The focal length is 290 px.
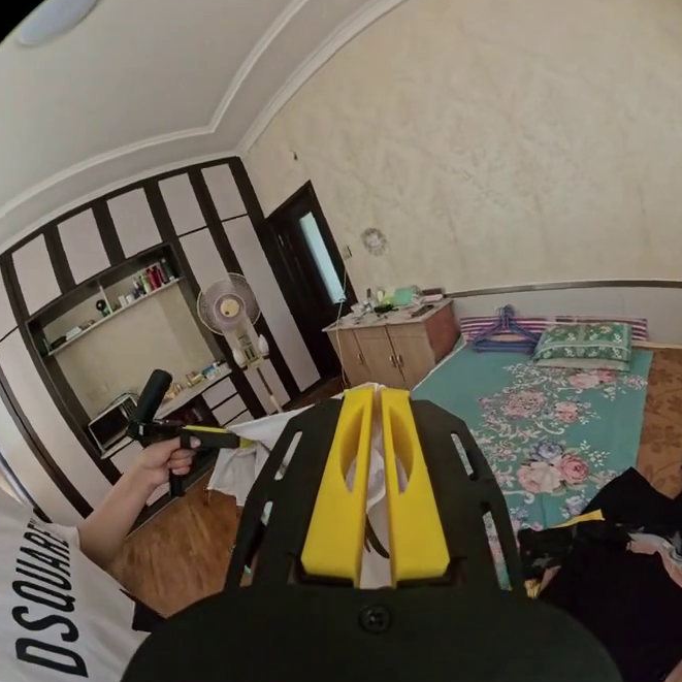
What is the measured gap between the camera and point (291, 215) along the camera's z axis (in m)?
3.502

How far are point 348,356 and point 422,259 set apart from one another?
3.811 ft

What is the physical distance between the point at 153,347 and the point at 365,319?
2657mm

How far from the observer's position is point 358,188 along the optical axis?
2.525 meters

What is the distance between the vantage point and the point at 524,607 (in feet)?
0.105

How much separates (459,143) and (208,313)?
7.706 ft

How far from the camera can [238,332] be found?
2.705 metres

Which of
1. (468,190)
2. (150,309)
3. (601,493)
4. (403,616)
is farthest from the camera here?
(150,309)

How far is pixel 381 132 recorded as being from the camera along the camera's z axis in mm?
2089

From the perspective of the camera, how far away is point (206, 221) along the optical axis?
3.324 meters

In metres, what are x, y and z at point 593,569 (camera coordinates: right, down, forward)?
(0.625, 0.538, 0.379)

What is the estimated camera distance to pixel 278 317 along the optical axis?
381.5cm

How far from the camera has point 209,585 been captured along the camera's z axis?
1.469 meters

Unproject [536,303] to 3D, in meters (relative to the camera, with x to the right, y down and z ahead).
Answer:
(1.396, -0.321, 1.806)

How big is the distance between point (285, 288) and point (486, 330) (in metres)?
2.674

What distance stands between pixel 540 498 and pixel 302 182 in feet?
11.216

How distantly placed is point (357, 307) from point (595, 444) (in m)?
2.483

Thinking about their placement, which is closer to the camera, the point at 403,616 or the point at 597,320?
the point at 403,616

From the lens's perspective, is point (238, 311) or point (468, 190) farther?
point (238, 311)

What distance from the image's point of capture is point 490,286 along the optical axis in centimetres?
203.4

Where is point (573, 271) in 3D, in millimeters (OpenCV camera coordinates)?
(1499, -525, 1510)

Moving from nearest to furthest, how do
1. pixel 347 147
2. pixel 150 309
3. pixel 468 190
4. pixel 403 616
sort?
pixel 403 616, pixel 468 190, pixel 347 147, pixel 150 309
